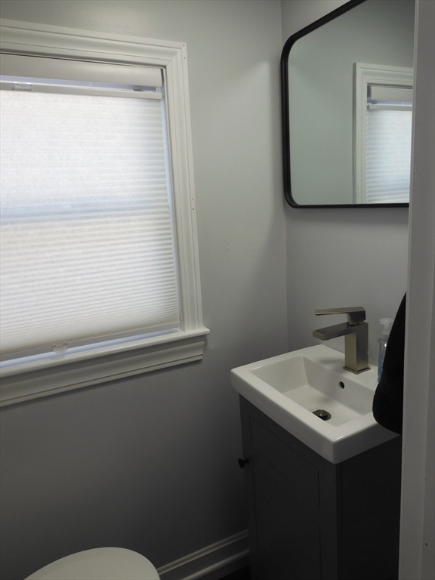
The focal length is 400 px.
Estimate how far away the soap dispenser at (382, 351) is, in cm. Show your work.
Endpoints: (383, 317), (379, 381)
Physical size ≈ 15.0 cm
Apparent size = √((383 - 379)² + (381 - 317)²) = 64 px
Depth = focal length × physical size / apparent size = 400 × 15.0 / 64 = 93.8 cm
